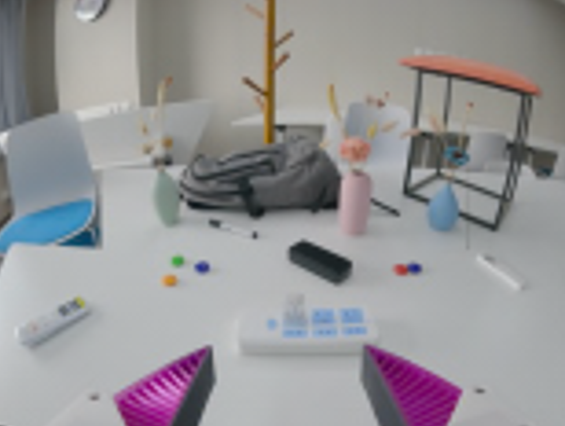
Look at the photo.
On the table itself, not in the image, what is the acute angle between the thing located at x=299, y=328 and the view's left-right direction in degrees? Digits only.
1

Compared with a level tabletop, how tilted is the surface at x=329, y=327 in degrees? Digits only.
2

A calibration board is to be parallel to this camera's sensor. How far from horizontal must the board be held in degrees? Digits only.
65

